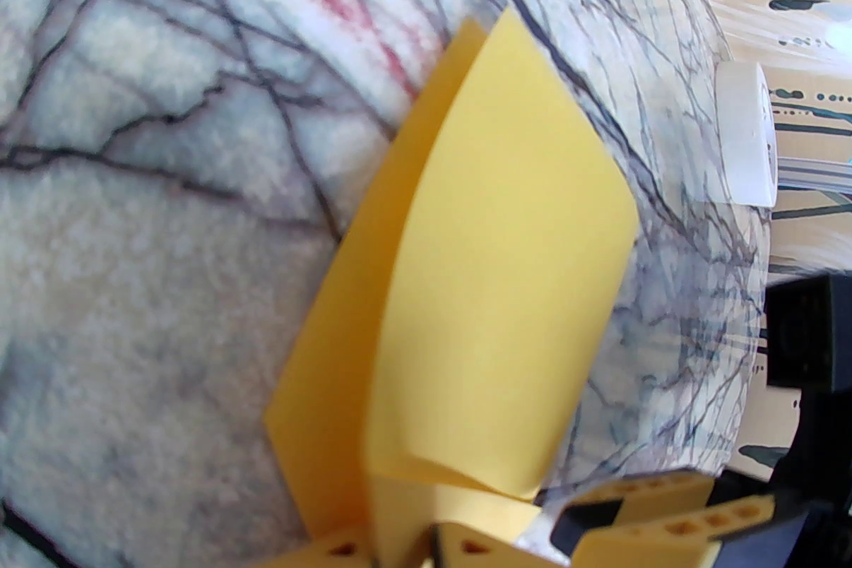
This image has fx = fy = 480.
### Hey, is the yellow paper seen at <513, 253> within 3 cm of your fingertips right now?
No.

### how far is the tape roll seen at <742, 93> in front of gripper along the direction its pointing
It's 20.5 cm.

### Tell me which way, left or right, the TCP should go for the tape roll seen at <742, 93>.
The tape roll seen at <742, 93>? right.

